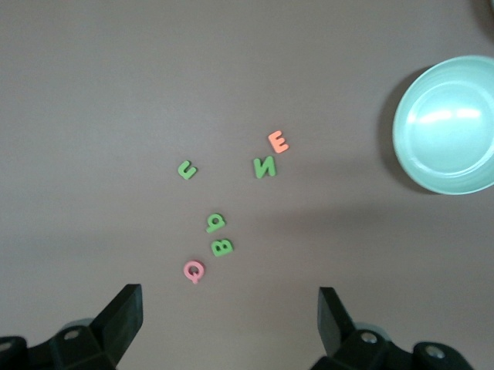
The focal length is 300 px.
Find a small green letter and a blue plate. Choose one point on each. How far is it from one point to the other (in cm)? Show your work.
Small green letter: pixel (261, 167), depth ≈ 46.9 cm
Blue plate: pixel (443, 125), depth ≈ 45.3 cm
Offset in the image plane ≈ 28.5 cm
Depth offset = 46.9 - 45.3 = 1.6 cm
Straight-line distance = sqrt(offset in the image plane^2 + depth offset^2) = sqrt(28.5^2 + 1.6^2) = 28.5 cm
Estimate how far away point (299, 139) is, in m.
0.467
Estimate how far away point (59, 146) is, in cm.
47.7
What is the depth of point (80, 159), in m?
0.480
